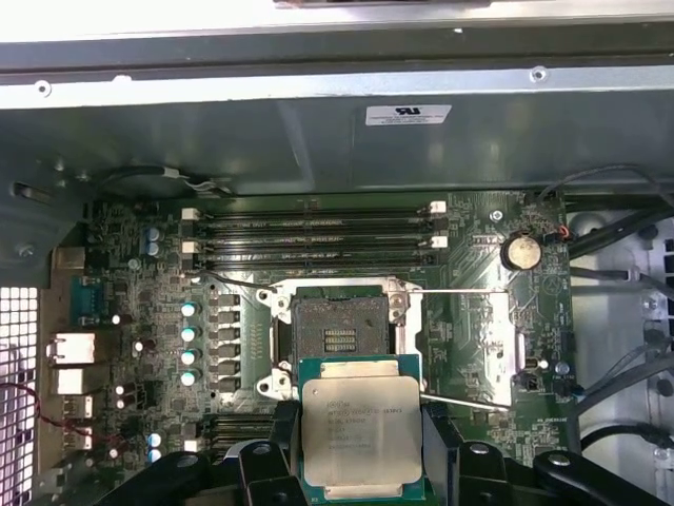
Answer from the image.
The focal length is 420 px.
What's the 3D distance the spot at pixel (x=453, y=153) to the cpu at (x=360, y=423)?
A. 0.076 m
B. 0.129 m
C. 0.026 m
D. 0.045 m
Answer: B. 0.129 m
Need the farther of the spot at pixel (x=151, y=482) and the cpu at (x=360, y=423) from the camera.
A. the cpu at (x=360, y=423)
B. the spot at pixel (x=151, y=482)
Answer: A. the cpu at (x=360, y=423)
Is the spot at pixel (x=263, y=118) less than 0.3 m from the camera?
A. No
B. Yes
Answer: B. Yes
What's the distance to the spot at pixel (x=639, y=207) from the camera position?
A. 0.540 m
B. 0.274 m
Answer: B. 0.274 m
